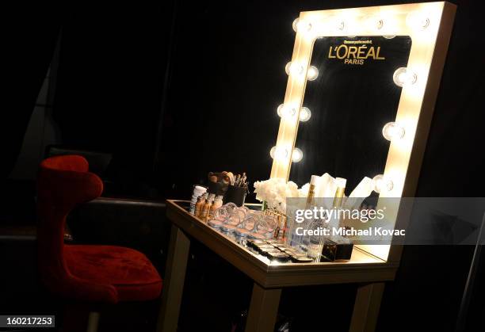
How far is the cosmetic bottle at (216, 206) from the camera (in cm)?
216.6
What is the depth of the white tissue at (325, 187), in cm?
199.8
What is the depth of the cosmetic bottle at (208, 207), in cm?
214.8
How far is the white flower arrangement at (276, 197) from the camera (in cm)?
209.4
